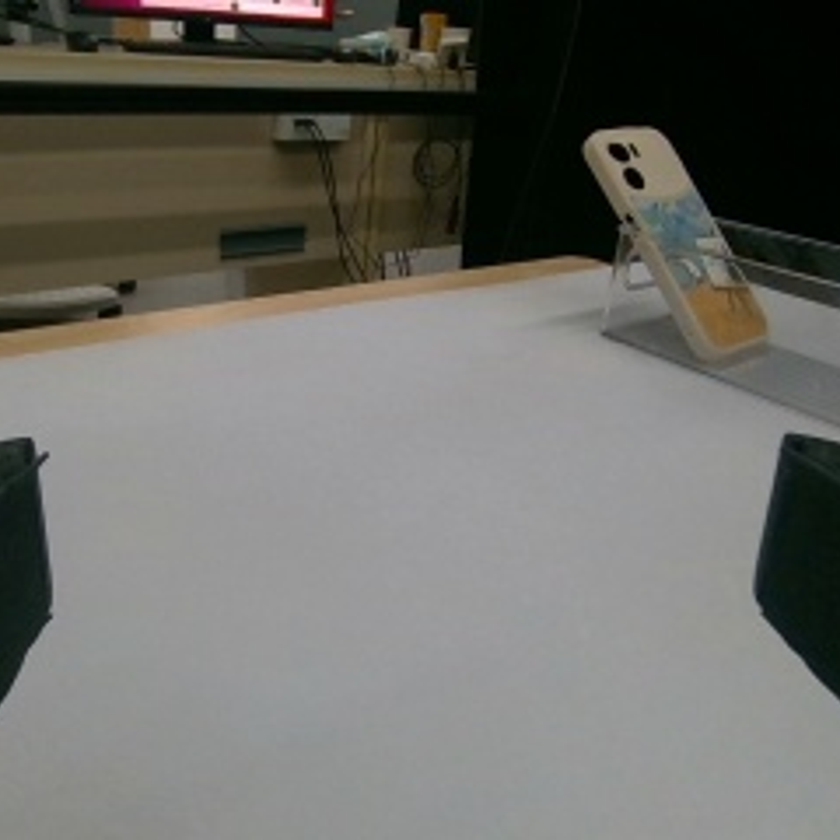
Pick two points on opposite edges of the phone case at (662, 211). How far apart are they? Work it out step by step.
True size ≈ 17.1 cm
Edge pixels: (616, 129), (740, 352)
Apparent size = √((740 - 616)² + (352 - 129)²) = 255 px
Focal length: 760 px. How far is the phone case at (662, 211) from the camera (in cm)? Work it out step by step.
Distance = focal length × true size / apparent size = 760 × 17.1 / 255 = 51.0 cm
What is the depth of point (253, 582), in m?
0.262
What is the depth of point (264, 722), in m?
0.210
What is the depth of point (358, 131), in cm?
168.5
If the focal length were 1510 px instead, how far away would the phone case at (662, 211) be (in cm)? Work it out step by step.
Distance = focal length × true size / apparent size = 1510 × 17.1 / 255 = 101.3 cm
